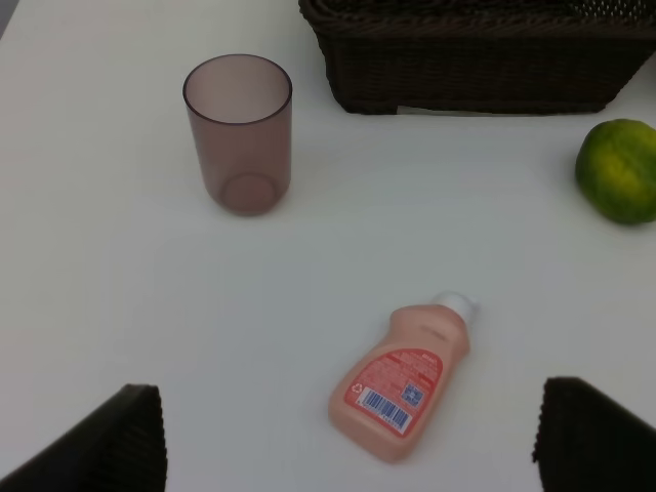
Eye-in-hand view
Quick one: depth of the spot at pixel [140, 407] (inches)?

About 4.3 inches.

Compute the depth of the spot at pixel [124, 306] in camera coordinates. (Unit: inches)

Maybe 16.3 inches.

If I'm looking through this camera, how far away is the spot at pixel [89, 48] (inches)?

I'd say 22.1 inches.

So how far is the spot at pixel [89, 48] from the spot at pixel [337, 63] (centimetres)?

Roughly 23.8 centimetres in a straight line.

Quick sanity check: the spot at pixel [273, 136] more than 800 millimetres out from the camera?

nope

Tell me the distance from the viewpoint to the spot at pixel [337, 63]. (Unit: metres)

I'd estimate 0.480 metres.

